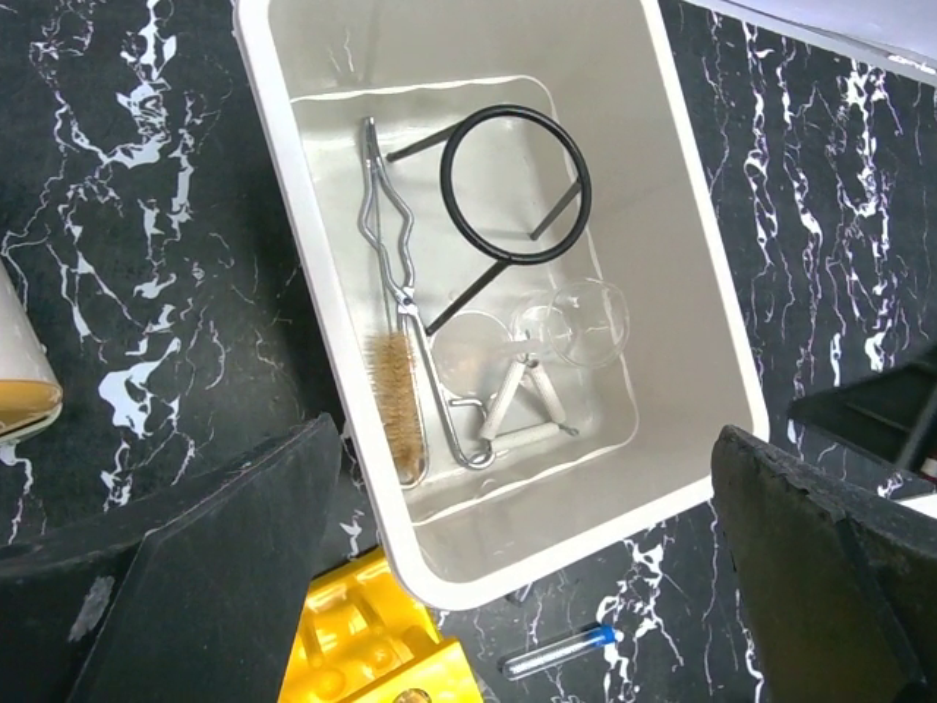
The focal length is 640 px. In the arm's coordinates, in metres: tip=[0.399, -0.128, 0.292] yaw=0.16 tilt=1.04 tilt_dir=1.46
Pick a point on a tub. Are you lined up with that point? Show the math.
Tub: at (401, 62)
Where the gripper would land, going straight down: (341, 427)
Error right in the image ~ 0.012 m
Error up in the image ~ 0.202 m
Image right, in the arm's axes = (cos(yaw), sin(yaw)) = (cos(0.16), sin(0.16)) = (0.987, 0.159)
Image up, in the arm's axes = (-sin(yaw), cos(yaw)) = (-0.159, 0.987)
Move = error right * image right + error up * image up = 0.012 * (0.987, 0.159) + 0.202 * (-0.159, 0.987) = (-0.020, 0.201) m
Goal = tip + move = (0.399, -0.128) + (-0.020, 0.201) = (0.379, 0.073) m
Distance to move = sqrt((-0.020)**2 + 0.201**2) = 0.202 m
Lined up (within 0.02 m)? 0.202 >= 0.02, so no
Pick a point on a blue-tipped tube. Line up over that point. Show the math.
Blue-tipped tube: at (530, 662)
Where the gripper would land, going straight down: (341, 427)
Error right in the image ~ 0.131 m
Error up in the image ~ -0.160 m
Image right, in the arm's axes = (cos(yaw), sin(yaw)) = (cos(0.16), sin(0.16)) = (0.987, 0.159)
Image up, in the arm's axes = (-sin(yaw), cos(yaw)) = (-0.159, 0.987)
Move = error right * image right + error up * image up = 0.131 * (0.987, 0.159) + (-0.160) * (-0.159, 0.987) = (0.155, -0.137) m
Goal = tip + move = (0.399, -0.128) + (0.155, -0.137) = (0.554, -0.265) m
Distance to move = sqrt(0.155**2 + (-0.137)**2) = 0.207 m
Already lined up (within 0.02 m)? 0.207 >= 0.02, so no
